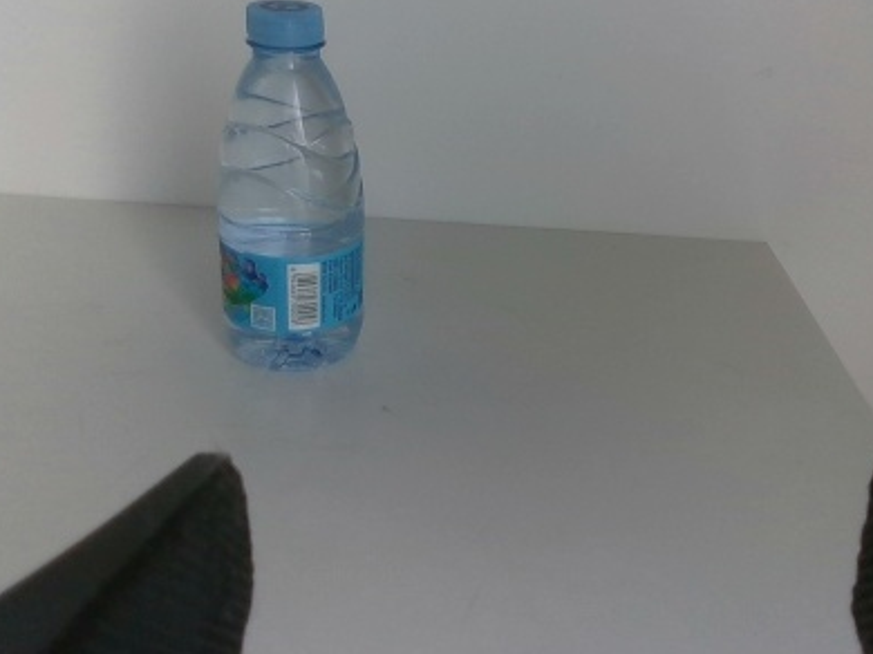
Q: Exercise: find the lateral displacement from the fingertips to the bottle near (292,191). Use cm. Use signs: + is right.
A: -10.6
